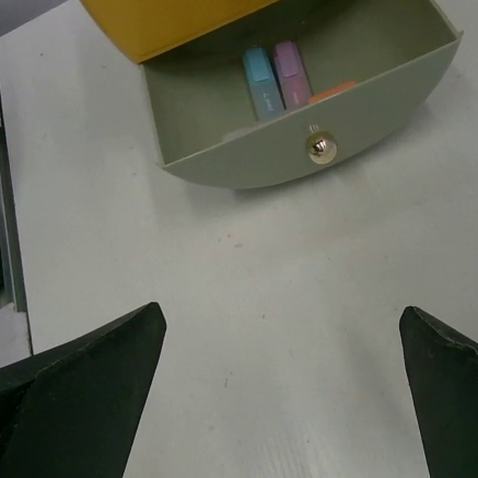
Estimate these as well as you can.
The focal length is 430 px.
how much further does the gripper need to advance to be level with the light blue pen
[a] 138.4 centimetres
[b] 297.3 centimetres
[c] 64.4 centimetres
[d] 30.0 centimetres
Answer:
[d]
In the left-right direction, how far is the brass knob located at [322, 147] from the fingers?
[a] left 2.2 centimetres
[b] right 2.2 centimetres
Answer:
[b]
What's the straight-line gap from fingertip to the drawer located at [387, 46]?
[a] 53.8 centimetres
[b] 28.6 centimetres
[c] 101.4 centimetres
[d] 15.2 centimetres
Answer:
[b]
Need the left-right offset of the light blue pen wrt the fingertips.
[a] left 3.3 centimetres
[b] right 3.3 centimetres
Answer:
[a]
Measured only along the gripper's pointing direction, how far away from the fingertips is the brass knob located at [322, 147]?
[a] 17.8 centimetres
[b] 9.7 centimetres
Answer:
[a]
Check the distance from my fingertips to the marker located at [288, 55].
[a] 30.3 centimetres
[b] 15.0 centimetres
Answer:
[a]
